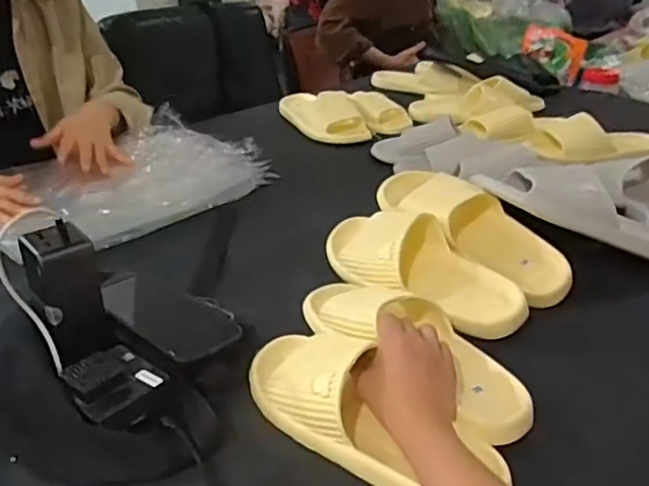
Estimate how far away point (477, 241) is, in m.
0.691
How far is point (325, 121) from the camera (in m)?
1.161
